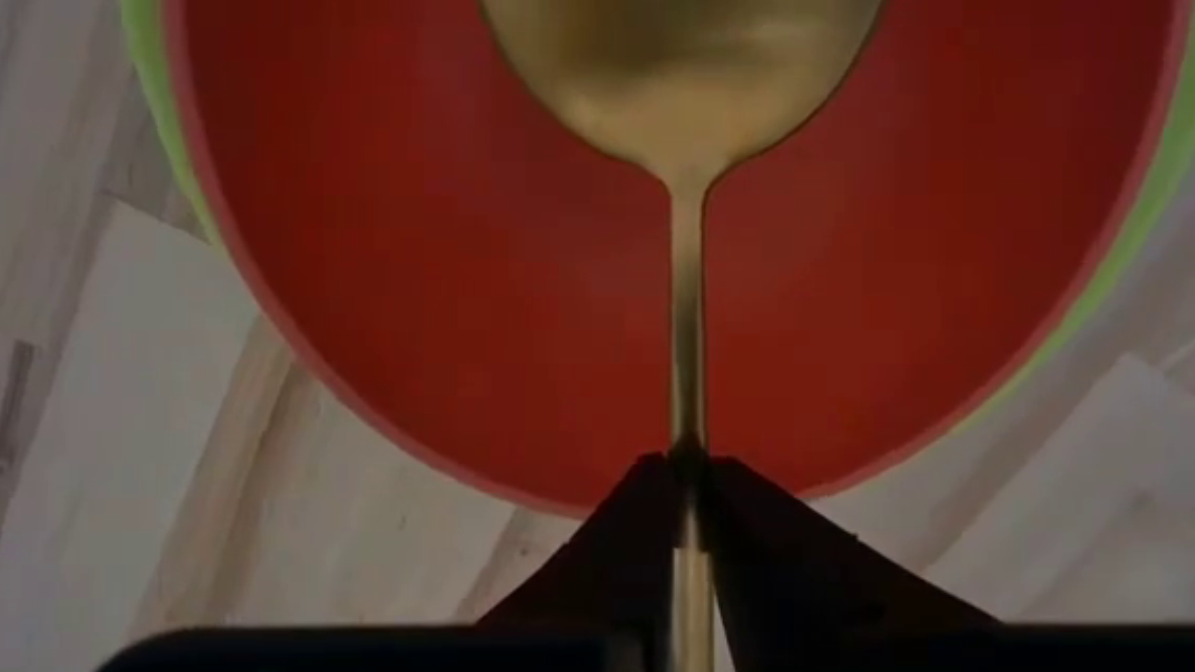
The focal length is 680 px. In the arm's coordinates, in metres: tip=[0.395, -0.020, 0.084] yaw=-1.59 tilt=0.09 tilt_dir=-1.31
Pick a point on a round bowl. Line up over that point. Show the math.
Round bowl: at (446, 242)
Spot straight below the gripper: (657, 389)
Offset right in the image ≈ -0.047 m
Offset up in the image ≈ 0.034 m
Image right, in the arm's axes = (cos(yaw), sin(yaw)) = (cos(-1.59), sin(-1.59)) = (-0.019, -1.000)
Image up, in the arm's axes = (-sin(yaw), cos(yaw)) = (1.000, -0.019)
Move = offset right × image right + offset up × image up = -0.047 × (-0.019, -1.000) + 0.034 × (1.000, -0.019) = (0.035, 0.046) m
Target = tip + move = (0.395, -0.020) + (0.035, 0.046) = (0.430, 0.026) m
Length of the move = √(0.035² + 0.046²) = 0.058 m
Lined up already (within 0.02 m)? 0.058 ≥ 0.02, so no
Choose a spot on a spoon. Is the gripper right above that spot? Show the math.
Spoon: at (683, 76)
Spot straight below the gripper: (657, 389)
Offset right in the image ≈ 0.001 m
Offset up in the image ≈ 0.065 m
Image right, in the arm's axes = (cos(yaw), sin(yaw)) = (cos(-1.59), sin(-1.59)) = (-0.019, -1.000)
Image up, in the arm's axes = (-sin(yaw), cos(yaw)) = (1.000, -0.019)
Move = offset right × image right + offset up × image up = 0.001 × (-0.019, -1.000) + 0.065 × (1.000, -0.019) = (0.065, -0.002) m
Target = tip + move = (0.395, -0.020) + (0.065, -0.002) = (0.460, -0.022) m
Length of the move = √(0.065² + (-0.002)²) = 0.065 m
Lined up (within 0.02 m)? 0.065 ≥ 0.02, so no
